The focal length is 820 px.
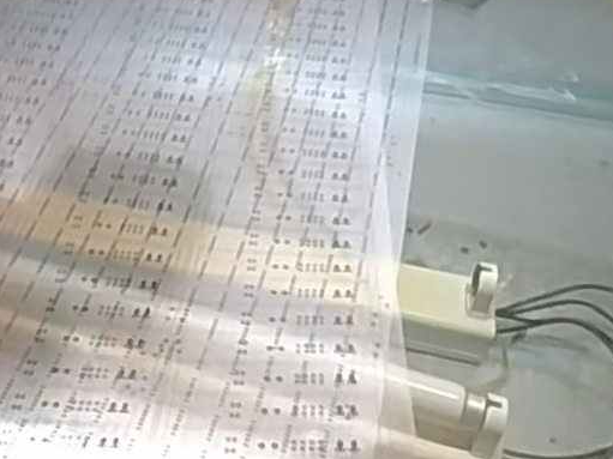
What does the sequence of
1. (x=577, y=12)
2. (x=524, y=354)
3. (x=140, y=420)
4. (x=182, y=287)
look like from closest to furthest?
(x=140, y=420), (x=182, y=287), (x=524, y=354), (x=577, y=12)

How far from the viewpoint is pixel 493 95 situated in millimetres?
815

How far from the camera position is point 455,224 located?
69.3cm

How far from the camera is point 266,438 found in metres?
0.320

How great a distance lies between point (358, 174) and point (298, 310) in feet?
0.366

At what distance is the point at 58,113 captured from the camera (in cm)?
46.5

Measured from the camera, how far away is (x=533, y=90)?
81.6 cm

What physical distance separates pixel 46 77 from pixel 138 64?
0.059 meters

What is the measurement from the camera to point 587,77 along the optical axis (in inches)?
32.16

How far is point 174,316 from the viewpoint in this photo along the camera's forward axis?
1.240ft

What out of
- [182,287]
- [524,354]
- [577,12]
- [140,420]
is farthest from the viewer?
[577,12]

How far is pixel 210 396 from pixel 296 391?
3.5 cm

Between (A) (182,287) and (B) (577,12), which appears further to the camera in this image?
(B) (577,12)

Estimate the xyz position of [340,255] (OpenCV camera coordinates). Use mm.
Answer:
(14, 12, 412)

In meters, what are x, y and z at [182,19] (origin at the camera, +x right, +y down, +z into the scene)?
(-0.085, -0.144, 0.545)

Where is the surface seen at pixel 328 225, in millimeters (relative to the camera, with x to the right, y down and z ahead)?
(9, -3, 432)

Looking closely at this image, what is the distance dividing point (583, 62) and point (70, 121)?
1.740 feet

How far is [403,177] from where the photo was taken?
0.465 m

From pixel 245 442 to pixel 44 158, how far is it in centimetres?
20.9

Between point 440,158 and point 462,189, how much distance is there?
0.038 meters

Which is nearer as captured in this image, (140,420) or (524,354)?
(140,420)

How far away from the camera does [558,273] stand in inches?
26.57
